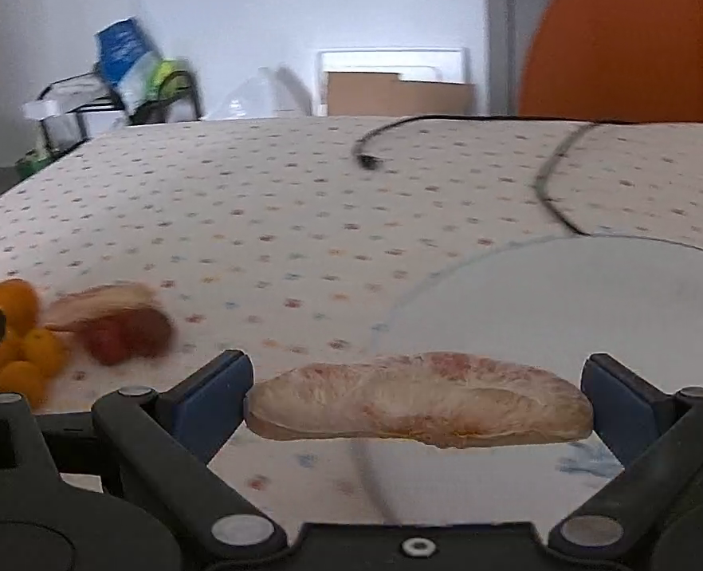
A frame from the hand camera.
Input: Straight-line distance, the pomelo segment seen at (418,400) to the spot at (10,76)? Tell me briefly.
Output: The distance is about 2.723 m.
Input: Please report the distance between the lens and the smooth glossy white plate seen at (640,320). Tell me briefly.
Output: It's 0.256 m away.
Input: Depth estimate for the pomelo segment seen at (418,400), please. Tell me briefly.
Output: It's 0.121 m away.
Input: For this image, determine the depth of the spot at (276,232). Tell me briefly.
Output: It's 0.395 m away.
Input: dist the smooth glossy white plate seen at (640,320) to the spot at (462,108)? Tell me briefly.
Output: 1.506 m
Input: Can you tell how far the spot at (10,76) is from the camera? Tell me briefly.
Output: 2.190 m, roughly.
